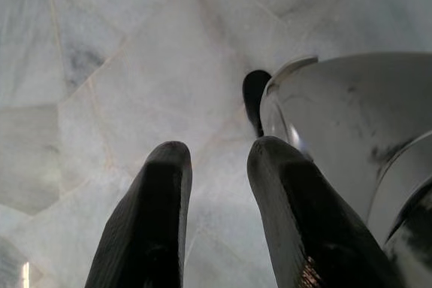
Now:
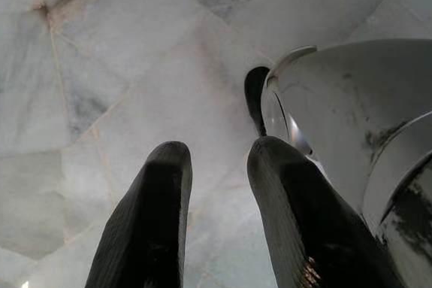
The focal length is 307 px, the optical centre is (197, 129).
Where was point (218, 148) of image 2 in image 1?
[214, 101]
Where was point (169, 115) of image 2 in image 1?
[165, 67]
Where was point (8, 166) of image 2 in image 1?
[5, 121]
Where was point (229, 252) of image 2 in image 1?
[224, 207]
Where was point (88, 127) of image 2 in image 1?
[84, 80]
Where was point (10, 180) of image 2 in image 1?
[6, 134]
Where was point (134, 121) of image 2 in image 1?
[131, 74]
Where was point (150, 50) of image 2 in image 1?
[147, 2]
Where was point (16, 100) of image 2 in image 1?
[13, 53]
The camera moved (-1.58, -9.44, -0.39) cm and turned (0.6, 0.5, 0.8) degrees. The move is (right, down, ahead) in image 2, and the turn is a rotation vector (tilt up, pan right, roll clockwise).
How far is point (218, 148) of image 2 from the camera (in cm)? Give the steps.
Match in image 1: (214, 101)
Lens distortion: small
Corrected for the turn = (214, 101) rotated by (-0.6, -0.5, -0.8) degrees = (211, 104)
Parallax in y = 104 - 148 = -44 px
Pixels from centre = 104 - 129 = -25 px
Depth = (focal length * move down - pixels from centre * move ahead) / parallax = (307 * (-9.44) - (-25) * (-0.39)) / (-44) = (-2898.08 - 9.75) / (-44) = -2907.83 / (-44) = 66.1 cm
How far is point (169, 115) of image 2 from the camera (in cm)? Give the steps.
Match in image 1: (165, 67)
Lens distortion: small
Corrected for the turn = (165, 67) rotated by (-0.6, -0.5, -0.8) degrees = (162, 71)
Parallax in y = 71 - 115 = -44 px
Pixels from centre = 71 - 129 = -58 px
Depth = (focal length * move down - pixels from centre * move ahead) / parallax = (307 * (-9.44) - (-58) * (-0.39)) / (-44) = (-2898.08 - 22.62) / (-44) = -2920.7 / (-44) = 66.4 cm
